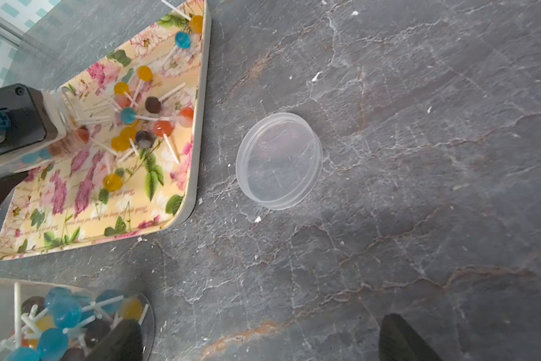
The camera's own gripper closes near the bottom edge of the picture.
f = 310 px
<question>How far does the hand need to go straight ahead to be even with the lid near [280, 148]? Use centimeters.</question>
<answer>Approx. 12 cm.</answer>
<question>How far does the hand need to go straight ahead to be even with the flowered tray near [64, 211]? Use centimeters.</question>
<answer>Approx. 20 cm.</answer>
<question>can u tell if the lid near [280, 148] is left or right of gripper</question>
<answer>Looks like right.</answer>
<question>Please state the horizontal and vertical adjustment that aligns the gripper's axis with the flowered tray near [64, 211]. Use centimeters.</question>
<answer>The gripper should go 20 cm left and 9 cm down.</answer>
